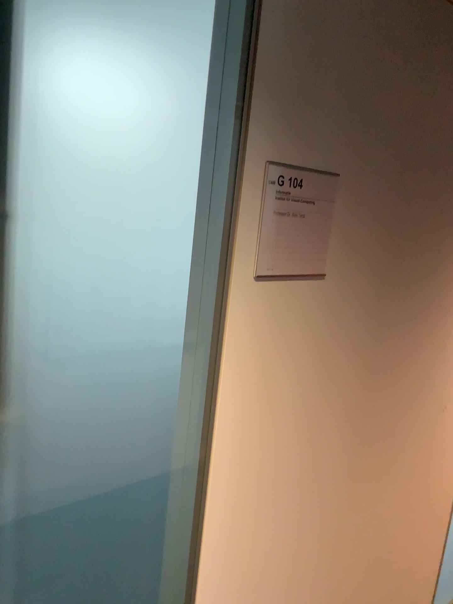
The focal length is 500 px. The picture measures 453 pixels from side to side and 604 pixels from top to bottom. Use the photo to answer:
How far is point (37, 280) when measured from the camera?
0.79 m

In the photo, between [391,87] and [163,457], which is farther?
[391,87]

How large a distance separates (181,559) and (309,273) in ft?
2.10

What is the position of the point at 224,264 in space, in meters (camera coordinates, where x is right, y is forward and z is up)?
(0.00, 0.91, 0.06)

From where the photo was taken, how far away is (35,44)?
2.36 ft

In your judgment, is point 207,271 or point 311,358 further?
point 311,358

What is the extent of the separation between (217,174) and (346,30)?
41 cm

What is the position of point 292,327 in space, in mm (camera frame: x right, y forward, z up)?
(142, 1062, -69)

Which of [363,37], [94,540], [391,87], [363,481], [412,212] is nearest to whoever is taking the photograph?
[94,540]

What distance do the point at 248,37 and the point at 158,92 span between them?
175 mm

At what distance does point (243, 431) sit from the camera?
3.35 feet

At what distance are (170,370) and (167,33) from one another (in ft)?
2.02

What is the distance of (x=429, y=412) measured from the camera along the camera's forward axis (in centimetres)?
159

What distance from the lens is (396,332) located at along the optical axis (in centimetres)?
136

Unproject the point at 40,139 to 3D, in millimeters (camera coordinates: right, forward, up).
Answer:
(-277, 750, 233)

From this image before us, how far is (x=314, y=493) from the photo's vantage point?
1.24m

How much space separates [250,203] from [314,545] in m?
0.91

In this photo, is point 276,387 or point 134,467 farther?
point 276,387

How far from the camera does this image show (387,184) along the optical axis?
1.19m

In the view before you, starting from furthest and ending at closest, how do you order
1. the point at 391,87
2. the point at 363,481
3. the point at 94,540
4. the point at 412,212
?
the point at 363,481, the point at 412,212, the point at 391,87, the point at 94,540

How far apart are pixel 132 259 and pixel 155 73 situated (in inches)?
12.6

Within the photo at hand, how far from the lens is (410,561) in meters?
1.71

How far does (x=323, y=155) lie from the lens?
3.33ft
